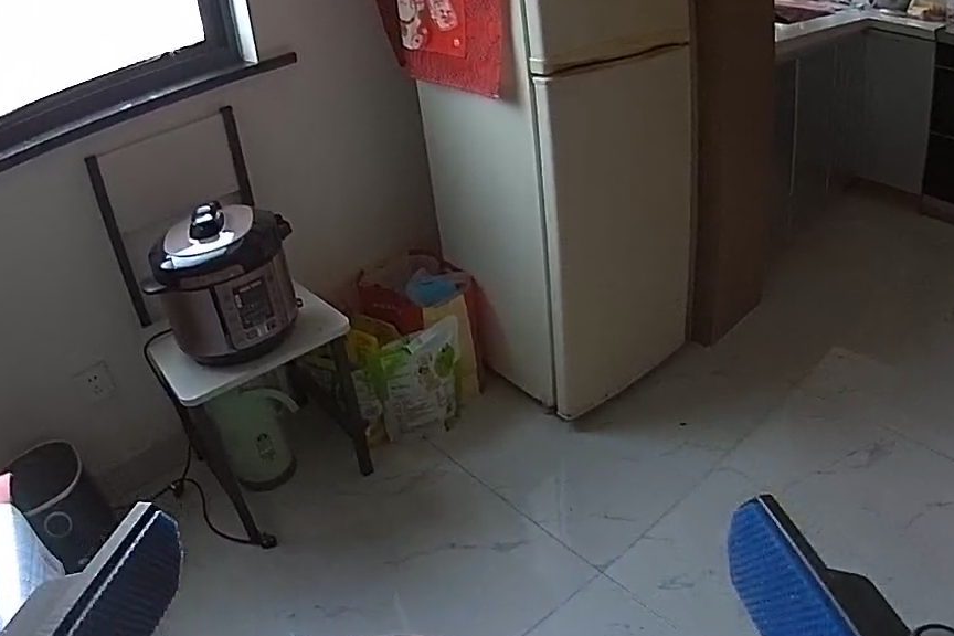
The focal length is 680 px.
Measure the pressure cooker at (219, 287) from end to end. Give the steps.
Actual size ≈ 32.2 cm
Edge pixels: (211, 201), (227, 362)
Apparent size = √((227 − 211)² + (362 − 201)²) = 162 px
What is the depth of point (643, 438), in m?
1.595
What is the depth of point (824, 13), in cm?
231.0
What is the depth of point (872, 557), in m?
1.157
